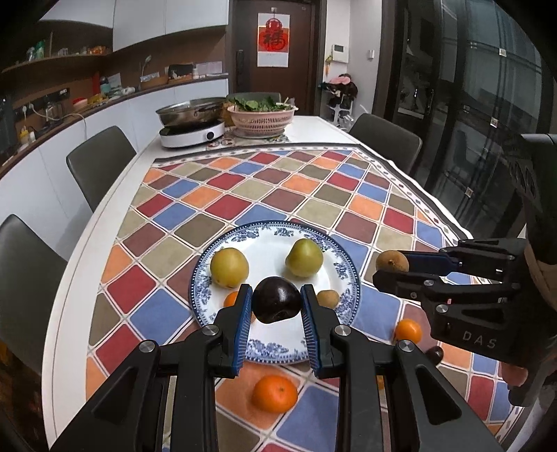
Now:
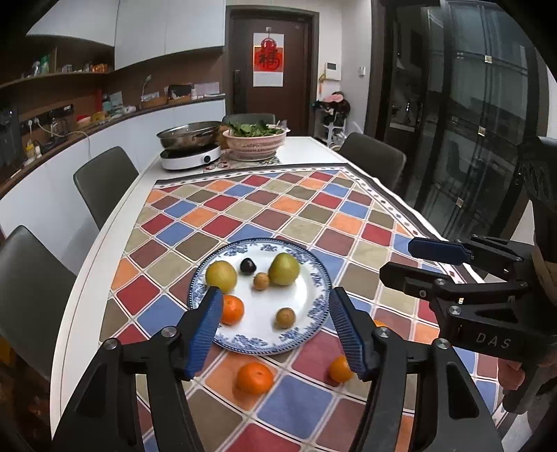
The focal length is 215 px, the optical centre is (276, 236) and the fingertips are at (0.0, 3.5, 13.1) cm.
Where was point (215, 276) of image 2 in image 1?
[222, 266]
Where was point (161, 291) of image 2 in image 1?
[158, 284]
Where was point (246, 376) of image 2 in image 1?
[265, 391]
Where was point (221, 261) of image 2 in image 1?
[229, 248]
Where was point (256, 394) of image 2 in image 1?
[277, 412]
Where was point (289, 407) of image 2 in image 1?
[314, 423]
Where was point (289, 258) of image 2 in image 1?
[311, 245]
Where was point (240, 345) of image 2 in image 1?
[255, 352]
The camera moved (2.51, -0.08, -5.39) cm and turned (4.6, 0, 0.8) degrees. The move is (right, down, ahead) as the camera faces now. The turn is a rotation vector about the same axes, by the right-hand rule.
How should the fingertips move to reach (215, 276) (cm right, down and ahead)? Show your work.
Match in image 1: (222, 266)
Lens distortion: too large to triangulate
Depth by eye ≈ 29.0 cm
Right of the camera ≈ -8.5 cm
Down from the camera ≈ 5.7 cm
From the fingertips = (right, down, depth) − fingertips = (-8.5, 5.7, 29.0) − (0.0, 3.5, 13.1) = (-8.5, 2.2, 15.9) cm
Between the fingers? no
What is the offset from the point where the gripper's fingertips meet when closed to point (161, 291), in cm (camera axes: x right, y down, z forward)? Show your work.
Match in image 1: (158, 284)
Lens distortion: too large to triangulate
Depth by eye ≈ 31.1 cm
Right of the camera ≈ -19.0 cm
Down from the camera ≈ 9.1 cm
From the fingertips = (right, down, depth) − fingertips = (-19.0, 9.1, 31.1) − (0.0, 3.5, 13.1) = (-19.0, 5.6, 18.0) cm
Between the fingers? no
